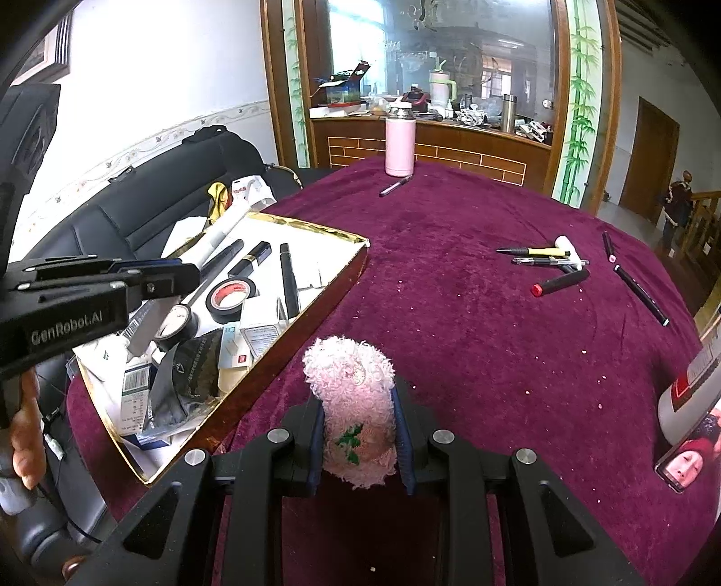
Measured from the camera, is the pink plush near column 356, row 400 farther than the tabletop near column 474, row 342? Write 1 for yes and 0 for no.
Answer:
0
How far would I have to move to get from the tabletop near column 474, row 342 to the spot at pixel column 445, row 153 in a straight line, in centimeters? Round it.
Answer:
108 centimeters
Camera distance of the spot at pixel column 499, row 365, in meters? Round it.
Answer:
0.23 meters
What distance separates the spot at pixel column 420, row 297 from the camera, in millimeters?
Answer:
296 millimeters
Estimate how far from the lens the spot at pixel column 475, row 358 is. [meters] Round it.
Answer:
0.24 meters
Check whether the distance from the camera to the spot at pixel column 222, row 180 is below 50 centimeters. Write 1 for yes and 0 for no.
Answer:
0
